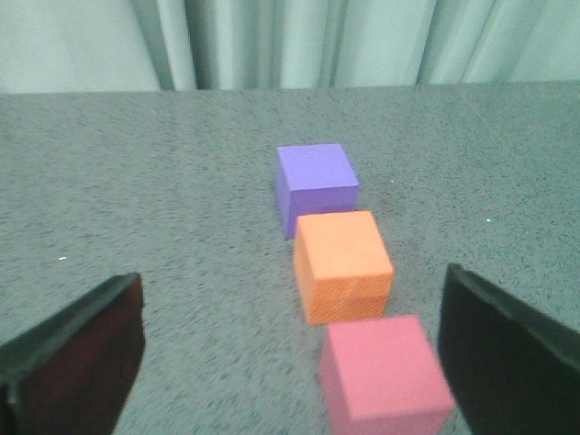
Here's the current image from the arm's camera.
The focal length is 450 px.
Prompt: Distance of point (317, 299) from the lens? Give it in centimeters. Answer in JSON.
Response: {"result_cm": 32.4}

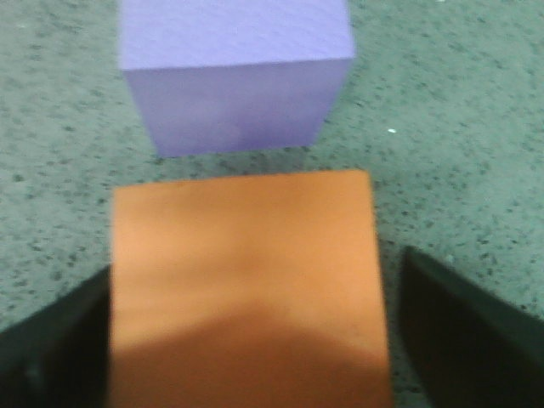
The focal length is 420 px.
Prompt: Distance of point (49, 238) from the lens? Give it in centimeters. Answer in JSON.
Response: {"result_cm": 14.7}

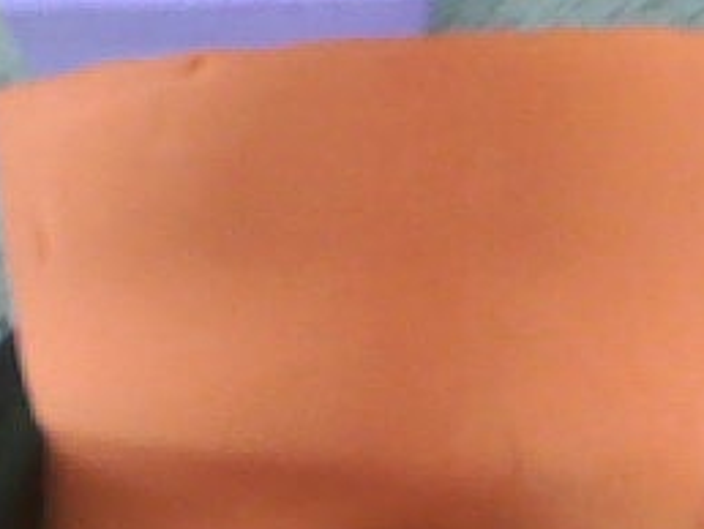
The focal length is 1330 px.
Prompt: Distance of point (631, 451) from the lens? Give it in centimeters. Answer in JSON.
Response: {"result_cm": 9.3}

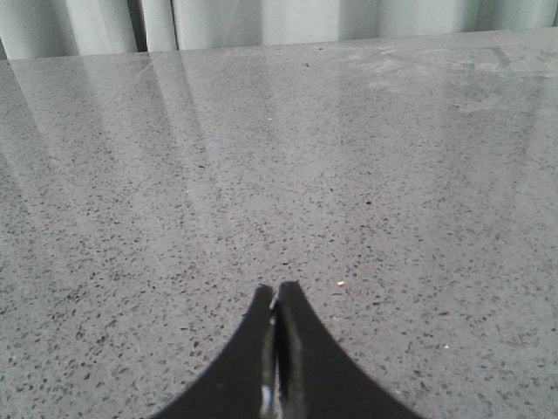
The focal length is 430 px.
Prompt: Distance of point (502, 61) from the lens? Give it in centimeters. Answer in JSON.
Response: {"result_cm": 47.7}

